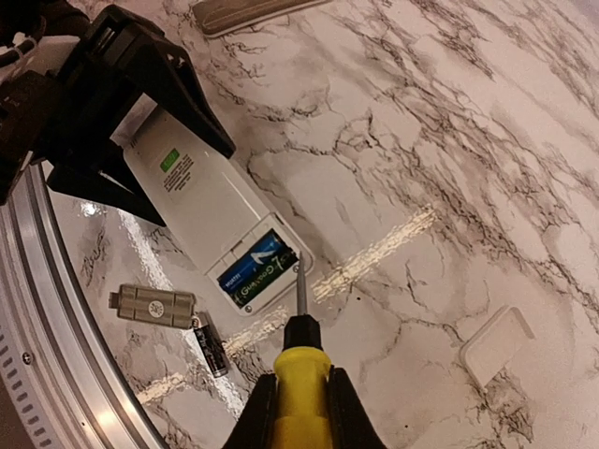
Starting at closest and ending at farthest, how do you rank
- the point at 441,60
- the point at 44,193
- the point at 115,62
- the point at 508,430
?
the point at 115,62 < the point at 508,430 < the point at 44,193 < the point at 441,60

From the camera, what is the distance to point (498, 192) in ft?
0.687

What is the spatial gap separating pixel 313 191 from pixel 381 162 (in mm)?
53

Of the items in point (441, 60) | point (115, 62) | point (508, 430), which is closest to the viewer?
point (115, 62)

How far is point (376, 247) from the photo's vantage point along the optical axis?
0.202 m

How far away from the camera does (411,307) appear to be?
0.630ft

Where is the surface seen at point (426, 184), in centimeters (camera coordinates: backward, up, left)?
(-21.2, 2.6, -9.4)

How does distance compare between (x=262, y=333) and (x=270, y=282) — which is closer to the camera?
(x=270, y=282)

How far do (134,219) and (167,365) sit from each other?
103mm

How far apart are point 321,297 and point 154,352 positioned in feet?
0.379

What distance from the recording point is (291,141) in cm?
22.2

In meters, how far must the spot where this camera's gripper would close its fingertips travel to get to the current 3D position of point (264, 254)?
0.082

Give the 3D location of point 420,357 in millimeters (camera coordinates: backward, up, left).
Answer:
(-184, -87, -82)

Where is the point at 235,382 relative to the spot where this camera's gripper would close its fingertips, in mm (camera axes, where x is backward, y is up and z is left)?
(-89, -49, 38)

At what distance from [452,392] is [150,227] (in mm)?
235

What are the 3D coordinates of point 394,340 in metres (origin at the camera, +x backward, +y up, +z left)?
(-0.187, -0.075, -0.064)

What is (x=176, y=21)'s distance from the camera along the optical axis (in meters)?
0.260

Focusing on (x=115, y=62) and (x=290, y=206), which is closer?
(x=115, y=62)

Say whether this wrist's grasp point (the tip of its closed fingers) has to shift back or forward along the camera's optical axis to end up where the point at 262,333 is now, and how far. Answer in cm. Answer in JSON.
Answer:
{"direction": "forward", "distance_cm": 9.7}

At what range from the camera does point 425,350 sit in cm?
18.5

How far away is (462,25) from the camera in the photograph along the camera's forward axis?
0.253 m

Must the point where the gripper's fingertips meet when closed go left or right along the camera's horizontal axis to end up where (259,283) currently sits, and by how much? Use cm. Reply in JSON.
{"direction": "left", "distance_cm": 1.9}

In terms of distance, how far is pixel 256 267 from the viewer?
0.550ft

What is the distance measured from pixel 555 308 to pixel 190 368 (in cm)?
27.0

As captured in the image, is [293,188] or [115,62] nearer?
[115,62]

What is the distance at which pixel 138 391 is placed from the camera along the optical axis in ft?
0.595

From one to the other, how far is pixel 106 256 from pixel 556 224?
349 millimetres
